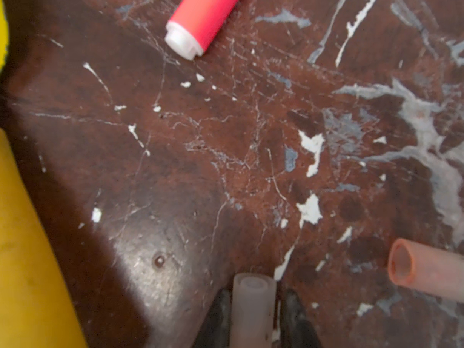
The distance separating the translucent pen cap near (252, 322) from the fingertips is 9mm.
